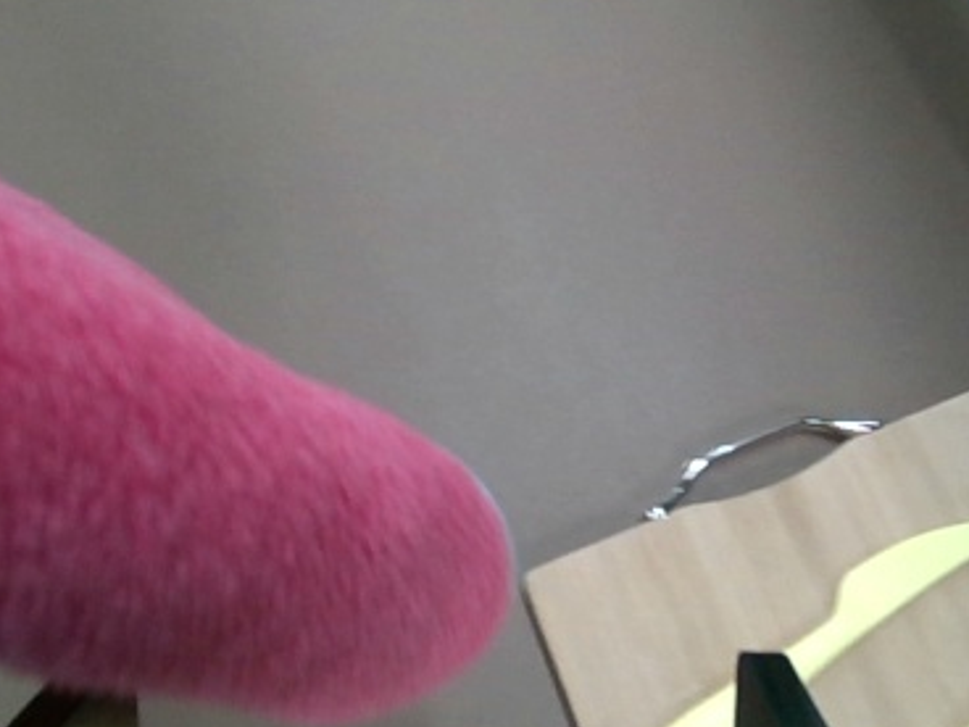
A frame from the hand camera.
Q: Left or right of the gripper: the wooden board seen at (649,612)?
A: Right
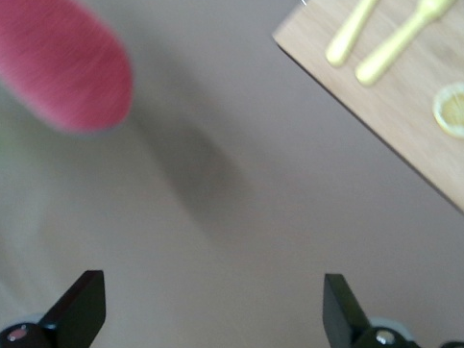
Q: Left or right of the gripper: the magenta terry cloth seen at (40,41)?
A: Left
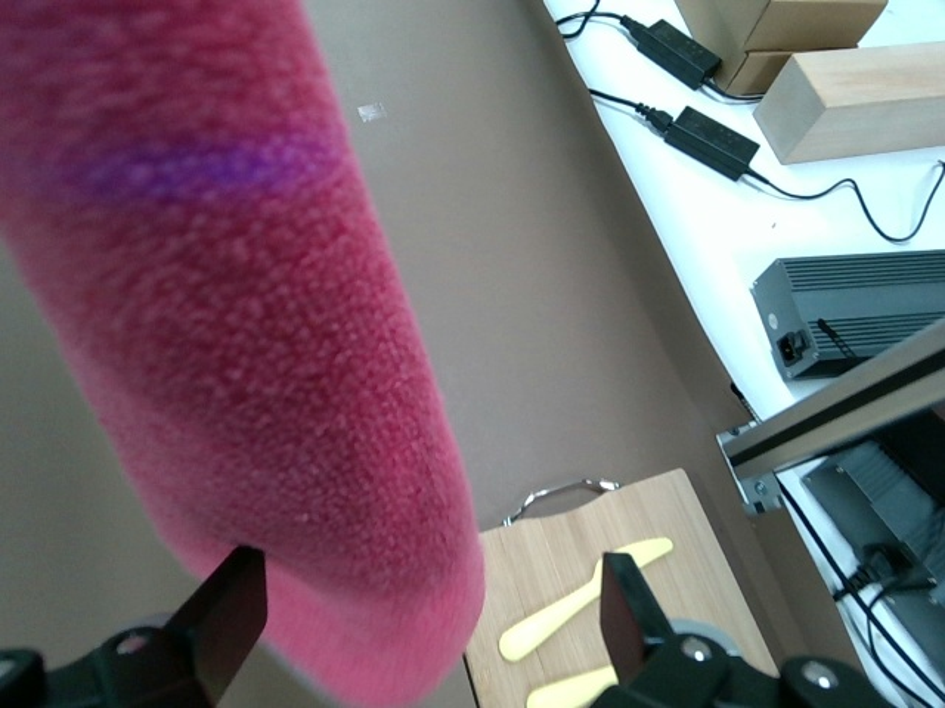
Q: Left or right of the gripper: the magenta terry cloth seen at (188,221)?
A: Left
